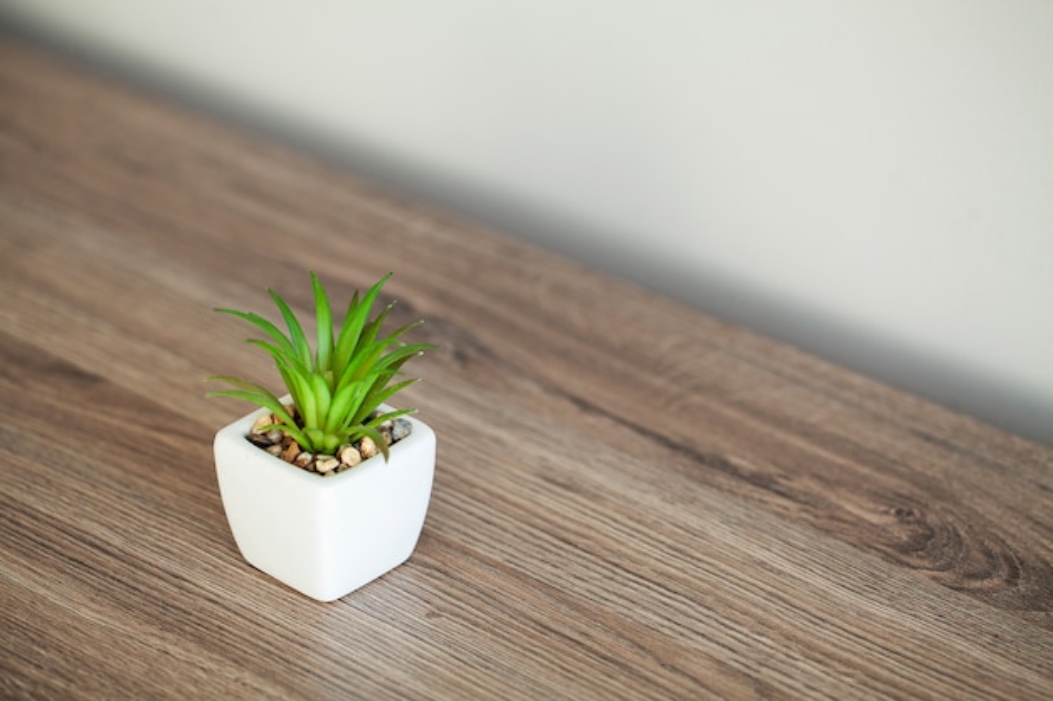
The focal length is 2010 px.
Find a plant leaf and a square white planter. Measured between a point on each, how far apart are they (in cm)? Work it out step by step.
Plant leaf: at (322, 326), depth ~ 71.8 cm
Square white planter: at (325, 511), depth ~ 69.9 cm
Difference in the image plane ~ 6.5 cm
Depth difference = 71.8 - 69.9 = 1.9 cm
Distance = sqrt(difference in the image plane**2 + depth difference**2) = sqrt(6.5**2 + 1.9**2) = 6.8 cm
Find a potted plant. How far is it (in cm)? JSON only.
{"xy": [327, 451], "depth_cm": 71.1}
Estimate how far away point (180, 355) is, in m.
0.86
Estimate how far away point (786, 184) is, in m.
0.93
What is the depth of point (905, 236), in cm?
90.9
